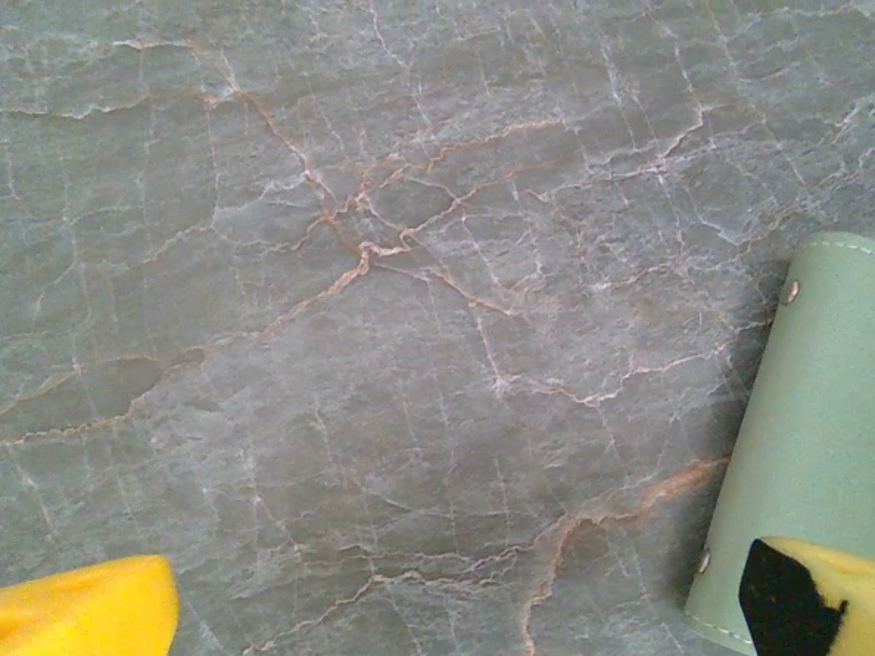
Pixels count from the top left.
The separation between the fingertips and the card holder near (825, 444) measures 10.3 centimeters.
